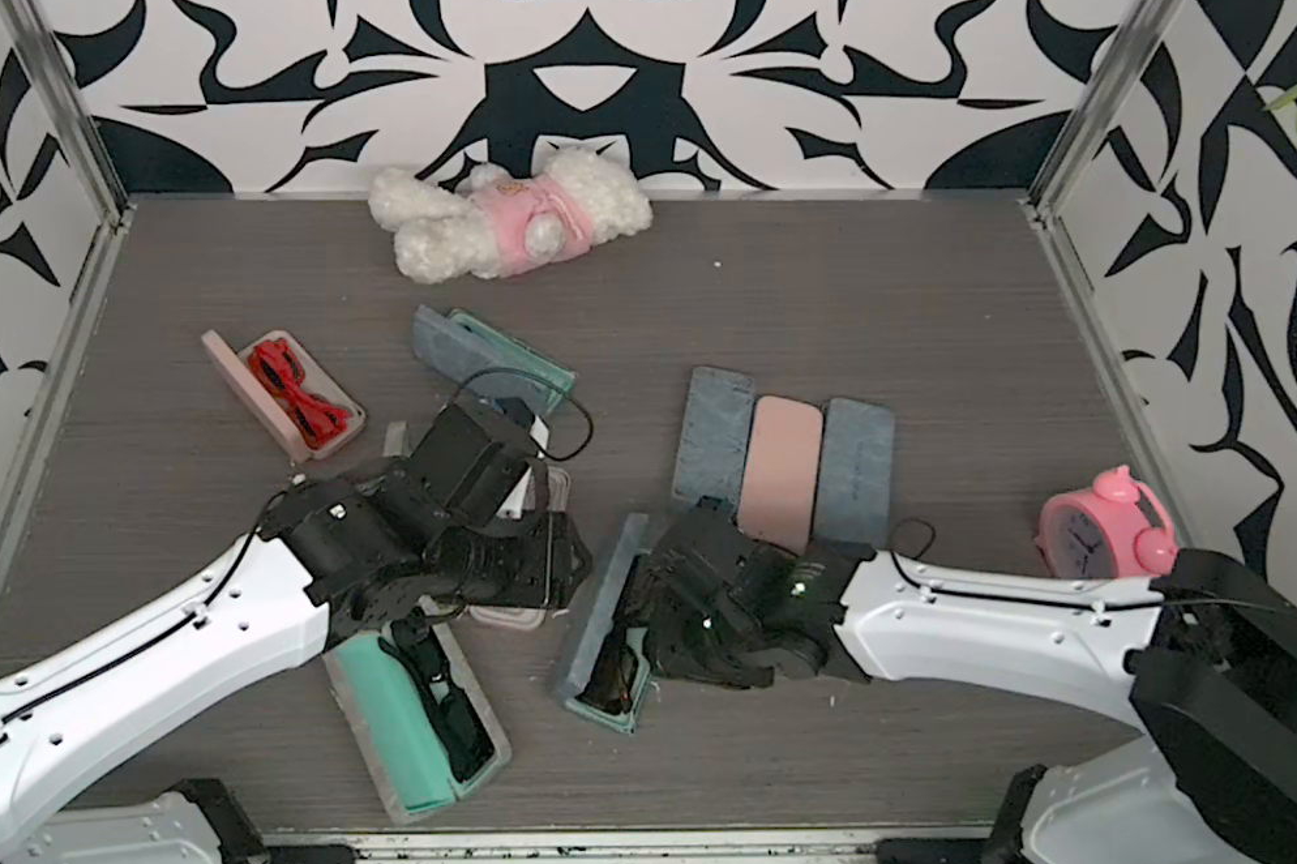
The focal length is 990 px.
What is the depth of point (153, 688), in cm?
46.0
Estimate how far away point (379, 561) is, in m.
0.533
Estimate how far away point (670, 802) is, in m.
0.804
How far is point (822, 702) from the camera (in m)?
0.847
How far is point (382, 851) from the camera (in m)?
0.783
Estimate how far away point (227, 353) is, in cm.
98.1
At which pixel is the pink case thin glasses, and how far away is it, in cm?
(778, 499), 94.2 cm
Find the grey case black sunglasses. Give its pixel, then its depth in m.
(610, 679), 0.839 m
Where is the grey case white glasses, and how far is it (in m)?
(719, 401), 1.005 m
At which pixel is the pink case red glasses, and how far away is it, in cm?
(275, 372), 102.9 cm
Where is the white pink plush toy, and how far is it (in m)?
(496, 219), 1.079 m
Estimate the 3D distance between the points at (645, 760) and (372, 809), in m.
0.225
